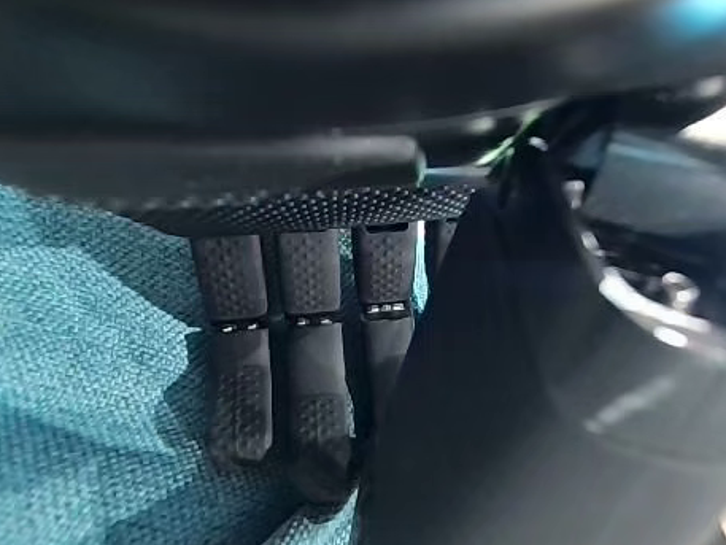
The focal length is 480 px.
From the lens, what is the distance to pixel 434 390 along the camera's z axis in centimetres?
6.9

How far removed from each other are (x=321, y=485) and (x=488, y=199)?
0.223 feet

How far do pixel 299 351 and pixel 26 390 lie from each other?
0.053 metres

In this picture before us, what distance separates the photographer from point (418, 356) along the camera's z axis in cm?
7.4

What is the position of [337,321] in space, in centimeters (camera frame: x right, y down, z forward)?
(-0.6, 1.2, 11.3)

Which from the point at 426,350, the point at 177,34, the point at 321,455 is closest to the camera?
the point at 177,34

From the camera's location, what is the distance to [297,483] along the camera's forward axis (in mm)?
98

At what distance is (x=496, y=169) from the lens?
2.52 inches

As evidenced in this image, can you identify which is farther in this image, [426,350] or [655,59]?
[426,350]

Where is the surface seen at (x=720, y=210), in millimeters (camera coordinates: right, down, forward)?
(38, -7, 54)

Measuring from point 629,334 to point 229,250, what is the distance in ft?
0.245

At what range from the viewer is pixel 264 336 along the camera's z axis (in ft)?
0.350

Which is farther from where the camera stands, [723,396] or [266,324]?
[266,324]

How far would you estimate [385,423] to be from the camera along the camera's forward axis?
0.085 meters

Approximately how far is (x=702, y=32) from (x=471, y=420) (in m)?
0.048

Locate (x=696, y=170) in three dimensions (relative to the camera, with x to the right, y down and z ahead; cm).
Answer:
(3.5, -1.1, 5.2)

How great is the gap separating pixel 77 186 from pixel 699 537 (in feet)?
0.291

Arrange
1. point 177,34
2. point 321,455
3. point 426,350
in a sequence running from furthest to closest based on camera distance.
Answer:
point 321,455
point 426,350
point 177,34

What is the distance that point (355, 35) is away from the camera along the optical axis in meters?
0.047

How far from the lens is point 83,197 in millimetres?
62

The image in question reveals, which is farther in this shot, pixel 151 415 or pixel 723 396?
pixel 151 415

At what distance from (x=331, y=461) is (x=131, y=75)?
0.261 feet

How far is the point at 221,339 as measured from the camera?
10.2cm
